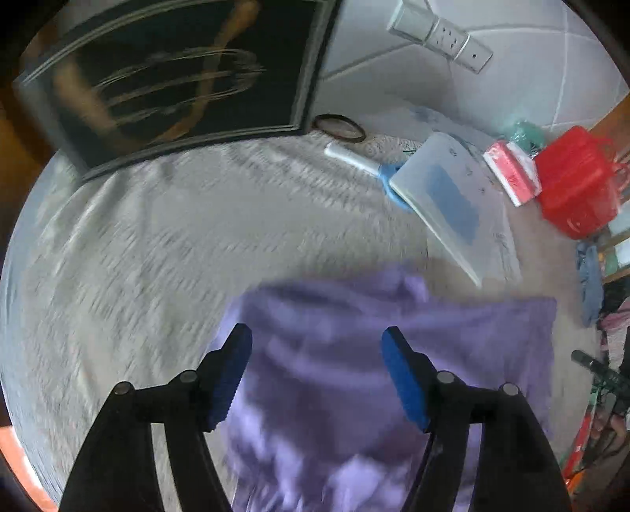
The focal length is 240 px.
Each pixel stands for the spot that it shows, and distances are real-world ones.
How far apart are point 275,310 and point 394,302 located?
104 mm

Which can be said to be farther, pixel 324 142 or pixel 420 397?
pixel 324 142

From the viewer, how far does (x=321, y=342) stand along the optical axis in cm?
18.7

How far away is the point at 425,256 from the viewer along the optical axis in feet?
0.76

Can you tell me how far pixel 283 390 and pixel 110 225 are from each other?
0.724 ft

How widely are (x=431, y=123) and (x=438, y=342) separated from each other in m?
0.34

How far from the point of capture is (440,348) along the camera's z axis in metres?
0.21

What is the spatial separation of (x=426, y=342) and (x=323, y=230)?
0.472ft

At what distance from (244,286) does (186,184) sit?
0.12 meters

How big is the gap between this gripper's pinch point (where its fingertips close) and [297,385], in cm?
7.4

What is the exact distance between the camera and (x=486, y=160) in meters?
0.31

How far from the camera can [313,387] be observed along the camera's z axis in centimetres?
17.4

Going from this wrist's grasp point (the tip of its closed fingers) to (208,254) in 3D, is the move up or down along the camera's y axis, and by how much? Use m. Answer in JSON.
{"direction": "up", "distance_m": 0.043}

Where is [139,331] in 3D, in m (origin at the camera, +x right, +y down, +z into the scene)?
(-0.142, 0.055, 0.156)

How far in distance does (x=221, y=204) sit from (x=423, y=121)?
0.34 metres

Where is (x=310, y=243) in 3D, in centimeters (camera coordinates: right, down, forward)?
(-0.2, -1.8, 21.0)

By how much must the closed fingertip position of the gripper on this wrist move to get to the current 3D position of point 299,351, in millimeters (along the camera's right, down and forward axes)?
(-11, 33, 51)

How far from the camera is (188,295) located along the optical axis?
0.17 meters

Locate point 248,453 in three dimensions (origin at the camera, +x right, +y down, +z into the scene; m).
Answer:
(-0.052, 0.152, 0.146)

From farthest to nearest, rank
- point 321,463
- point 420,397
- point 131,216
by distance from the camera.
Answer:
point 131,216 → point 321,463 → point 420,397

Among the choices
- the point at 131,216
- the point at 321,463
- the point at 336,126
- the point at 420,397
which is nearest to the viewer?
the point at 420,397

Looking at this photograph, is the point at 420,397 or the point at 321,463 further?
the point at 321,463

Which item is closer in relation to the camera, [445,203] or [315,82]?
[315,82]

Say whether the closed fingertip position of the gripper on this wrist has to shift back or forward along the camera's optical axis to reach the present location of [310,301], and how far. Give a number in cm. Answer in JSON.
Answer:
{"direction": "forward", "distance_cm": 6.4}

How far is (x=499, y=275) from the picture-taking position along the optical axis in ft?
0.83

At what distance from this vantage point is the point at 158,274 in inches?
6.83

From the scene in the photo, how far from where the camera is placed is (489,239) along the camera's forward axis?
26.3 cm
